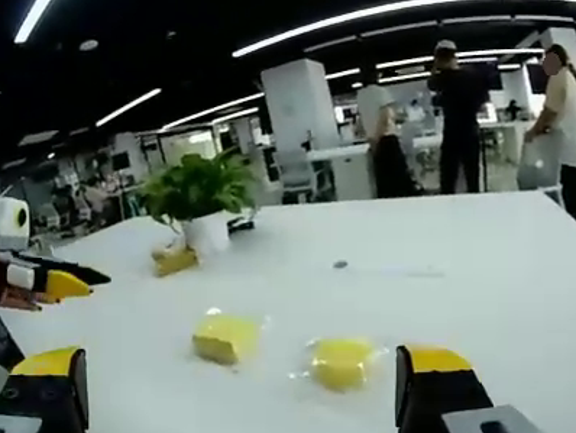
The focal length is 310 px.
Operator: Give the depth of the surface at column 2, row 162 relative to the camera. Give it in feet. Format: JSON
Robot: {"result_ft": 12.7}
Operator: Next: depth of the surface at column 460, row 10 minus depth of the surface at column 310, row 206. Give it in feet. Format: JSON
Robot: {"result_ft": 7.6}
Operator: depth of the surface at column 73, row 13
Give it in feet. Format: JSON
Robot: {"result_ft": 6.5}
